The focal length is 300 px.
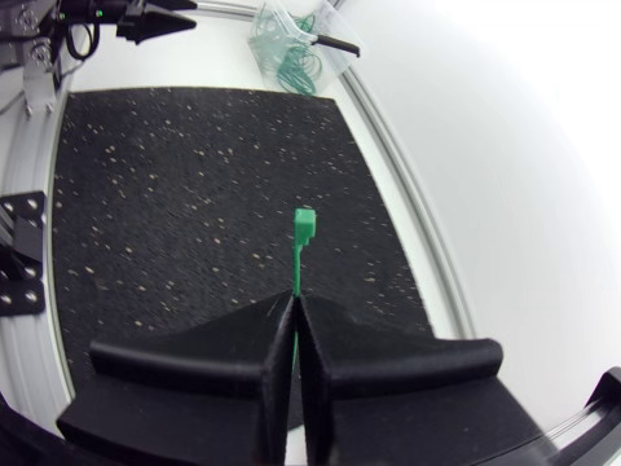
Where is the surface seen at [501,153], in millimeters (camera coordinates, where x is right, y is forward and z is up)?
(381, 480, 152)

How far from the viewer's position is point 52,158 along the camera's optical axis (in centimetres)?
29.8

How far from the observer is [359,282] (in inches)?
19.02

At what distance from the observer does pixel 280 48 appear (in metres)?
0.50

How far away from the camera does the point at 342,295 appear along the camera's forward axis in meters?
0.46

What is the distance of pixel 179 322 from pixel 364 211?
0.38 m

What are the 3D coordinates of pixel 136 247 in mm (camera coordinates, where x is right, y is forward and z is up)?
(-223, 331, -22)

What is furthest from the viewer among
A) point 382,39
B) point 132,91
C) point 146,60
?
point 382,39

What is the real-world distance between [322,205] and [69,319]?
430 mm

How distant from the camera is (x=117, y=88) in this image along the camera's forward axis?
0.39m

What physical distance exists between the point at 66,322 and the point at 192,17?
2.495ft

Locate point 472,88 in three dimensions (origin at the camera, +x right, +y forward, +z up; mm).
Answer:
(345, 495, 297)

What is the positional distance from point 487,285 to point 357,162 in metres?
0.39

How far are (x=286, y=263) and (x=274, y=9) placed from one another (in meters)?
0.51

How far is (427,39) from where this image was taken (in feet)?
1.78

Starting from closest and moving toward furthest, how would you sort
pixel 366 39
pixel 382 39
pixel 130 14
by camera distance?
pixel 130 14
pixel 382 39
pixel 366 39

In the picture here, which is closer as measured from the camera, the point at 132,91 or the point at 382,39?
the point at 132,91

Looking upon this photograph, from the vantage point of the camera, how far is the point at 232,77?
551mm

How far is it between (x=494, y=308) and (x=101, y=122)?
0.83m

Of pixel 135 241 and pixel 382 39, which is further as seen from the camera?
pixel 382 39

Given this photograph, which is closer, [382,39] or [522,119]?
[522,119]

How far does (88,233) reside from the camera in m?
0.30

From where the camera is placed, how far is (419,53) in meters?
0.58
